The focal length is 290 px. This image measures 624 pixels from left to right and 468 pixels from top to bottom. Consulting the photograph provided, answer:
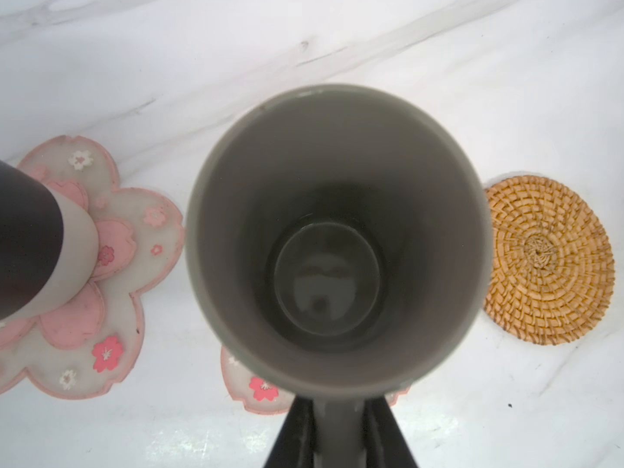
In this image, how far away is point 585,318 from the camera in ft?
0.560

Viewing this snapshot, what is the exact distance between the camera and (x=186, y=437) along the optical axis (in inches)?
6.79

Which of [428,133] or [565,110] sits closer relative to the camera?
[428,133]

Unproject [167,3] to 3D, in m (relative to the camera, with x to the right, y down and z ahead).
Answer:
(-0.108, -0.164, 0.229)

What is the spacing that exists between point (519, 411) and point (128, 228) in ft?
0.867

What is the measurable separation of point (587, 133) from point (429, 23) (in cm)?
14.5

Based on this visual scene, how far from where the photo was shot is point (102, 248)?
194mm

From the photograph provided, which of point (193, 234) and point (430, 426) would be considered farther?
point (430, 426)

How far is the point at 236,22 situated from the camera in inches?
8.85

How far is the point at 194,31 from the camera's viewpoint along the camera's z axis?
22.4 cm

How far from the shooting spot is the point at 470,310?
0.069m

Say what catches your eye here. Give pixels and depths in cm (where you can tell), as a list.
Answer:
- round rattan coaster [547,261]: 17.9 cm
- grey mug [332,245]

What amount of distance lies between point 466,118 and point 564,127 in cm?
7.7

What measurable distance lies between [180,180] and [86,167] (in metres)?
0.060

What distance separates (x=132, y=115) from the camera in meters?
0.211

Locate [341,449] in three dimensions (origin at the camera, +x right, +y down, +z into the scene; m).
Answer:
(0.008, 0.052, 0.076)

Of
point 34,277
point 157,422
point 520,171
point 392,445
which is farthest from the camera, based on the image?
point 520,171

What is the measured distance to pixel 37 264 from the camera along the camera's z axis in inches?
6.03
